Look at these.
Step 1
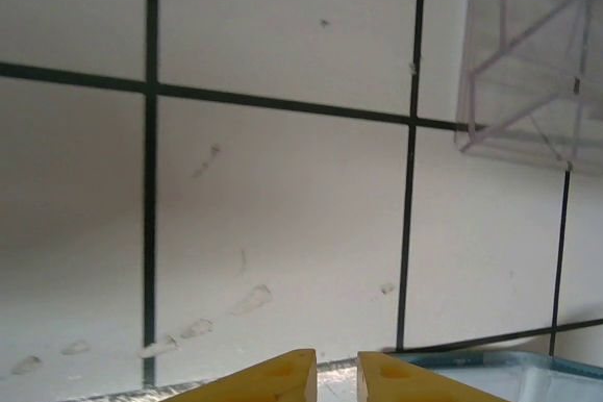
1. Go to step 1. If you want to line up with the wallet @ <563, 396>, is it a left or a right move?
right
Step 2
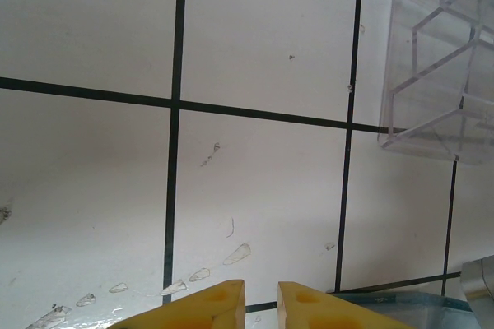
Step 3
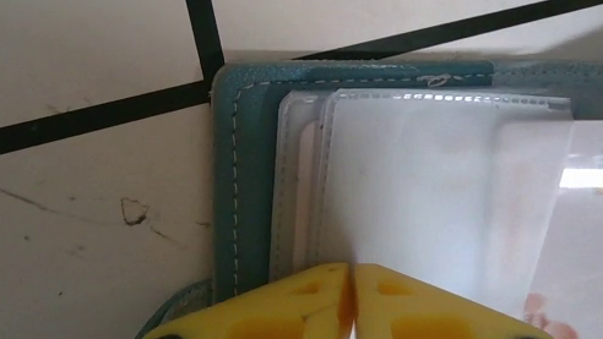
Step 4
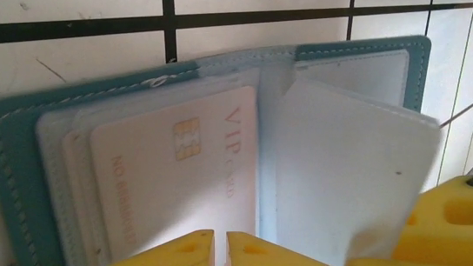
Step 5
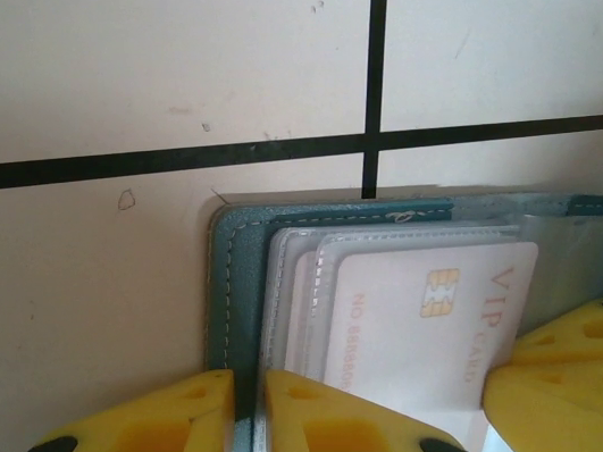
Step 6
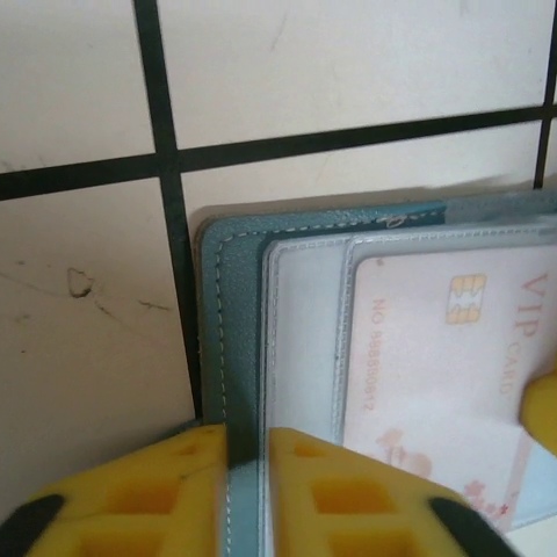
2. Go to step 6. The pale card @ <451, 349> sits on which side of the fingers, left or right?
right
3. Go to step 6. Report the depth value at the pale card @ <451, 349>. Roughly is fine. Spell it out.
eleven centimetres
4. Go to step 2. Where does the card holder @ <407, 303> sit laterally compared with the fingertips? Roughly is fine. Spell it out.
right by ten centimetres
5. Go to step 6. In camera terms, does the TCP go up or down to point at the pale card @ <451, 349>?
up
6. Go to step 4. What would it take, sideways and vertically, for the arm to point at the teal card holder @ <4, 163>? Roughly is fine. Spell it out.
left by five centimetres, up by three centimetres
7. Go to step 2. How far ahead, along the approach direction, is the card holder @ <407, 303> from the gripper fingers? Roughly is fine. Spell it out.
nine centimetres
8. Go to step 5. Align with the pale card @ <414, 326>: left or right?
right
